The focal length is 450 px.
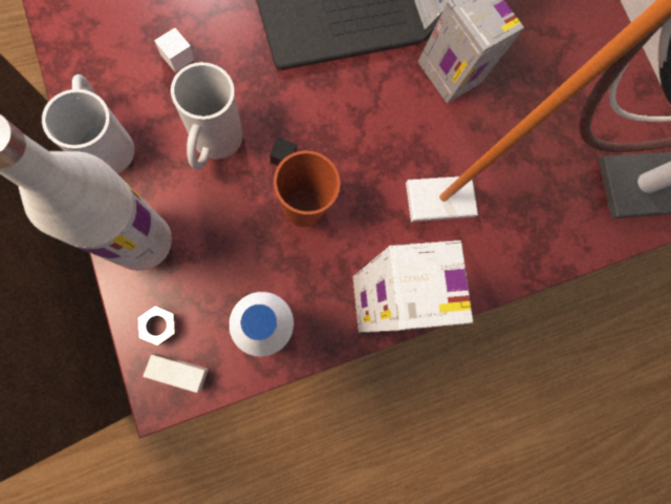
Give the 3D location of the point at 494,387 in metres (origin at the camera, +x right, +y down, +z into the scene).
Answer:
(0.494, 0.422, 1.395)

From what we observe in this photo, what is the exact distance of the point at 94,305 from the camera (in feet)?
4.076

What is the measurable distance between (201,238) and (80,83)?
0.723ft

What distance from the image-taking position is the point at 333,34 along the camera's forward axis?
62.8 cm

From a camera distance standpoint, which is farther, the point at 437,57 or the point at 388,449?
the point at 388,449

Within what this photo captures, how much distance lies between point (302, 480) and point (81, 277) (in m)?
0.832

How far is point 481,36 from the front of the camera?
52.7 cm

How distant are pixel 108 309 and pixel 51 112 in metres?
0.230

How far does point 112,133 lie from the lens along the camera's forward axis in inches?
19.99

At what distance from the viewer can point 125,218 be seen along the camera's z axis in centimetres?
40.4

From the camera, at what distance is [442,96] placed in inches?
25.26

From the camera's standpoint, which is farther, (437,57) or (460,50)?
(437,57)

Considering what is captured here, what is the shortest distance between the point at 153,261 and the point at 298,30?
370 mm

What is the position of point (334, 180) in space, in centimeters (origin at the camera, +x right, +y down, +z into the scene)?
(-0.1, -8.1, 50.4)

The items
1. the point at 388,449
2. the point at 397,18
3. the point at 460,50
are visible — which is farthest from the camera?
the point at 388,449

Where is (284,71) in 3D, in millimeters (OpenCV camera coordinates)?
(-71, -250, 623)

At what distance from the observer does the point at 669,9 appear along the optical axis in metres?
0.248

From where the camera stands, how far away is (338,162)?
0.608 meters

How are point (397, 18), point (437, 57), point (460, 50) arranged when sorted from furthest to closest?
point (397, 18) > point (437, 57) > point (460, 50)

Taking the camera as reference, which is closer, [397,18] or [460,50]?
[460,50]

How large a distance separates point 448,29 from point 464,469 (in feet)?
4.054

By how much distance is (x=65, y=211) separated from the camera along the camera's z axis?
0.345m

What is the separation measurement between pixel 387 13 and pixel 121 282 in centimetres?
51.7
